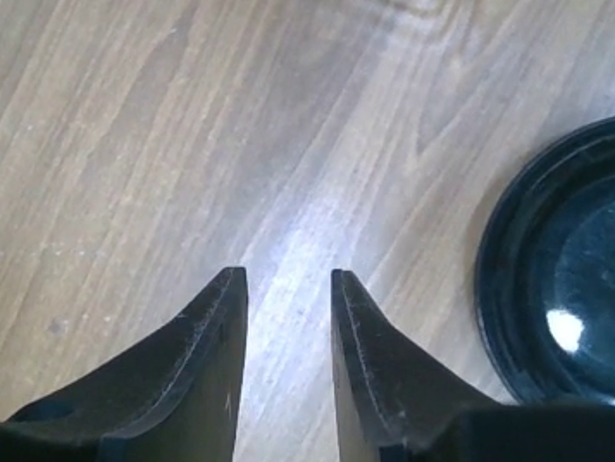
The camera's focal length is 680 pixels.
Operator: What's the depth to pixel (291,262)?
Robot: That's 324 millimetres.
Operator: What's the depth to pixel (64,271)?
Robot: That's 343 millimetres.
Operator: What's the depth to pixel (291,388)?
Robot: That's 327 millimetres.
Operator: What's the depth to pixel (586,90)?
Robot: That's 298 millimetres.
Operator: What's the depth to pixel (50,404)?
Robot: That's 79 millimetres.
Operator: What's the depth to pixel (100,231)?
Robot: That's 339 millimetres.
